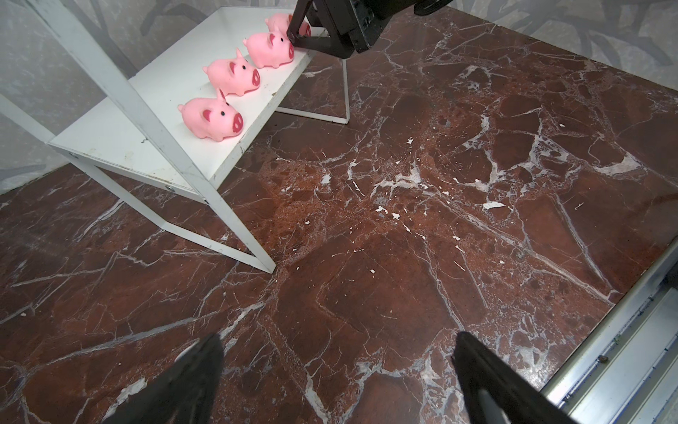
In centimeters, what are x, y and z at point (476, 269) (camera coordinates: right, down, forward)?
(16.8, 6.7, 28.8)

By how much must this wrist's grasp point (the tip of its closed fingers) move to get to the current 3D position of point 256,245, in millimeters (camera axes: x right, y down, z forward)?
(-88, -16, 164)

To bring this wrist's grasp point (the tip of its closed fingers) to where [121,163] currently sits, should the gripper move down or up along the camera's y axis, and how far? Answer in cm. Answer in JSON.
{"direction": "up", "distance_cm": 8.9}

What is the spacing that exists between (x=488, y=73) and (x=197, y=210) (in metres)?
0.595

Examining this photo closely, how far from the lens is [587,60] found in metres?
0.462

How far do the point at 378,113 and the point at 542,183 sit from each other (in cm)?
27.7

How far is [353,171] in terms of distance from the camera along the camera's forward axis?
0.387 m

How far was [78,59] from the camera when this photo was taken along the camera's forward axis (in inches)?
4.10

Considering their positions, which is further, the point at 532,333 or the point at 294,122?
the point at 294,122

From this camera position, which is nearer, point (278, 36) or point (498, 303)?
point (278, 36)

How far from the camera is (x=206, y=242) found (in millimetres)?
348

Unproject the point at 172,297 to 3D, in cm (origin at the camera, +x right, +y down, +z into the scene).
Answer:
(-21.8, 10.7, 31.3)

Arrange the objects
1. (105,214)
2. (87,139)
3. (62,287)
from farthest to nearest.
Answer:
(105,214), (62,287), (87,139)

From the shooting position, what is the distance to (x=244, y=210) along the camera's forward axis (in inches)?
14.63

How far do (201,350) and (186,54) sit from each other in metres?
0.345

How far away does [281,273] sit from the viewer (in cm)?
31.4

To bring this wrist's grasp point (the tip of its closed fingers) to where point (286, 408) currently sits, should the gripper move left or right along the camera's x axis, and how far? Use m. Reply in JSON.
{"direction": "left", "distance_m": 0.051}

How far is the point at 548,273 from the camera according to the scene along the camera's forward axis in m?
0.277

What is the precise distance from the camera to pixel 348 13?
19.3cm

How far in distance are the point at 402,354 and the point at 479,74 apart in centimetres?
50.6

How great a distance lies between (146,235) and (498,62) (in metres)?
0.717

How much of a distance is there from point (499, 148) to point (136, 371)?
565 millimetres

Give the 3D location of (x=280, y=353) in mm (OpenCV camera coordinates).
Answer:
(-65, 150, 267)

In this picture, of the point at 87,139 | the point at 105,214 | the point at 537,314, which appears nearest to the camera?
the point at 87,139

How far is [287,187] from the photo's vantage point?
1.262 ft

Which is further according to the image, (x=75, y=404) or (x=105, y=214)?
(x=105, y=214)

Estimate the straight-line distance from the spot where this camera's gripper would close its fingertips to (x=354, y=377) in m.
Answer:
0.191
